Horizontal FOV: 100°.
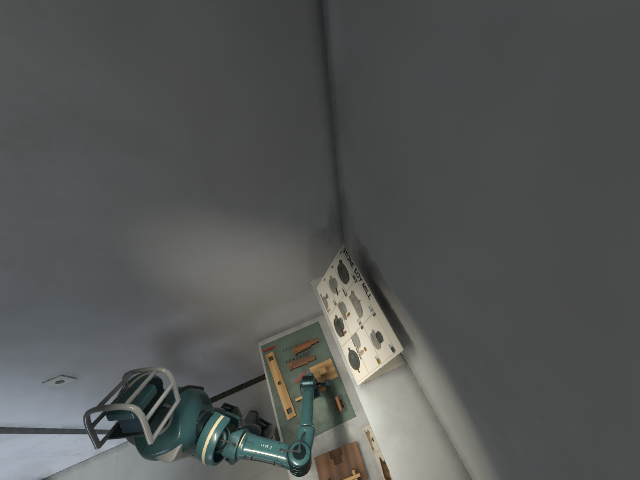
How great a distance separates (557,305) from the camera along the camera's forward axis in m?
0.296

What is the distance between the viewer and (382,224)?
2.324ft

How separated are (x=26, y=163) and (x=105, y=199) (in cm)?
15.4

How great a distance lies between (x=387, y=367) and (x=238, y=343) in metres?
1.025

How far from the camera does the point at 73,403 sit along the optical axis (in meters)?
1.451

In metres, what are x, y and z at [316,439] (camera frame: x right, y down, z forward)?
(-0.018, 1.037, 1.391)

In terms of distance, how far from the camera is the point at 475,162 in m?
0.331

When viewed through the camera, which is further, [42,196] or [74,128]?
[42,196]

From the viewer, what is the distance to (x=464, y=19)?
27.5 centimetres

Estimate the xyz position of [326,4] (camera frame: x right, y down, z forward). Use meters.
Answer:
(0.013, -0.481, 0.547)

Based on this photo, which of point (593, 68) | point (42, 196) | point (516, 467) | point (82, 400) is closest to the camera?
point (593, 68)

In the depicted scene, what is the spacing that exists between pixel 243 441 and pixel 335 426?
1.961 feet

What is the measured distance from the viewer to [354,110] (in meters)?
0.609

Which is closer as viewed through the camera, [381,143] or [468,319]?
[468,319]

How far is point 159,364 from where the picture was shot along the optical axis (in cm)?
148.3

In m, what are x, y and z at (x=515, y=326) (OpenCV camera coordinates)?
(0.272, 0.120, 0.372)

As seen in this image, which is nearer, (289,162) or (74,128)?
(74,128)

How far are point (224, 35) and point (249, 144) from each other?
24.5 cm

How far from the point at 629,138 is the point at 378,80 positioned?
367mm

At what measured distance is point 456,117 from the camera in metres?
0.333

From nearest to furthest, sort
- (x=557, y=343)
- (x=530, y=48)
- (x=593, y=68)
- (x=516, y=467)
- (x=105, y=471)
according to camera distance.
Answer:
(x=593, y=68), (x=530, y=48), (x=557, y=343), (x=516, y=467), (x=105, y=471)

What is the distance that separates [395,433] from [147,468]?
228.0 cm

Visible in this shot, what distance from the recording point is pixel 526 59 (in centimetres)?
23.4
